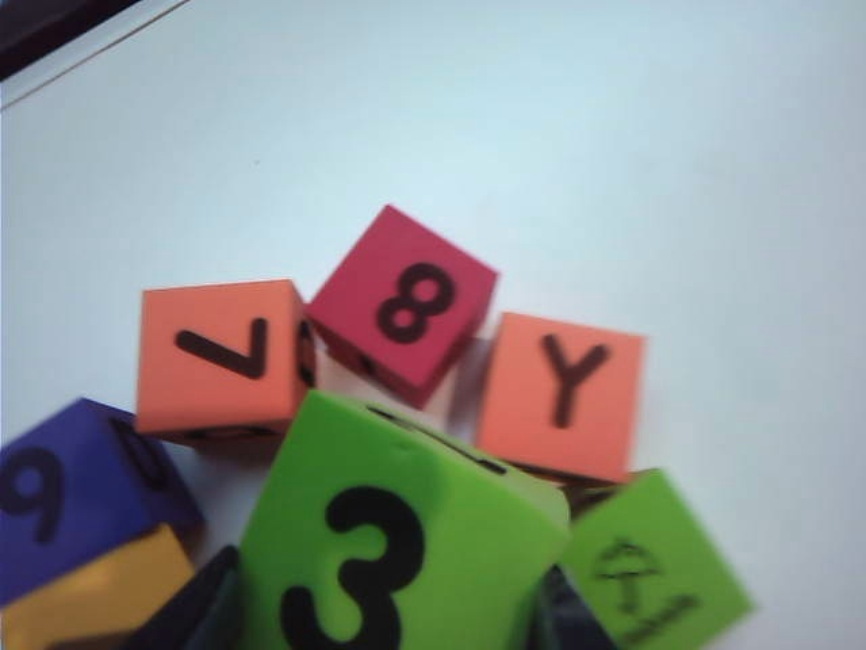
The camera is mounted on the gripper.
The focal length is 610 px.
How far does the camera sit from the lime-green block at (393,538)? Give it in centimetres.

9.6 cm

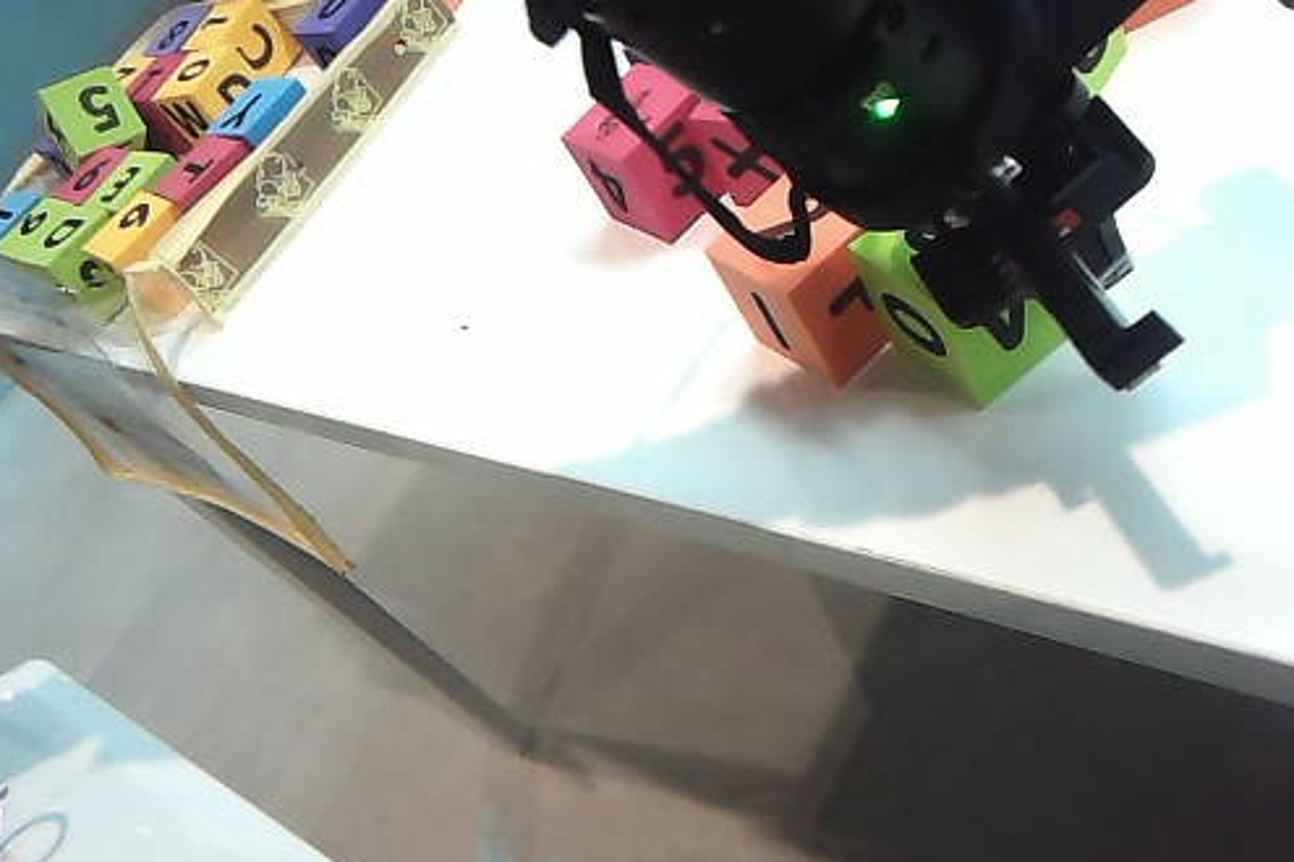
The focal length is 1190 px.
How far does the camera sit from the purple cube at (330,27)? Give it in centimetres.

74.5 cm

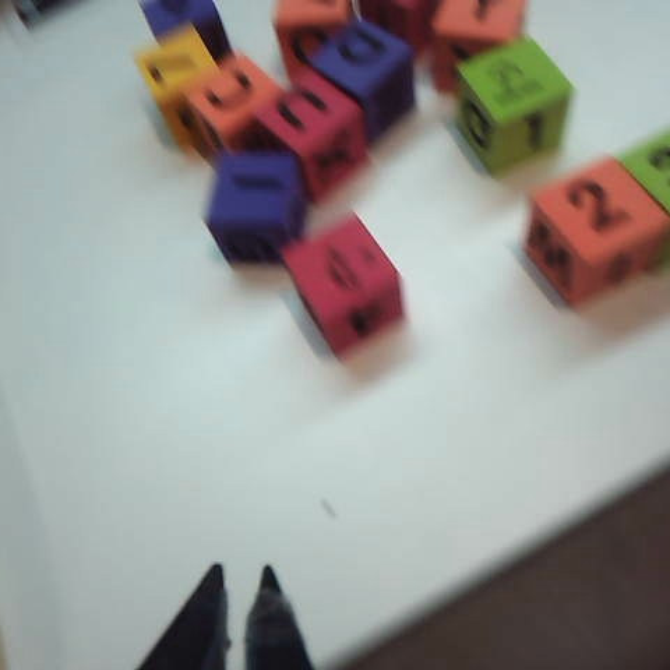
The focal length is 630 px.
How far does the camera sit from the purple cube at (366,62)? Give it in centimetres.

41.6 cm

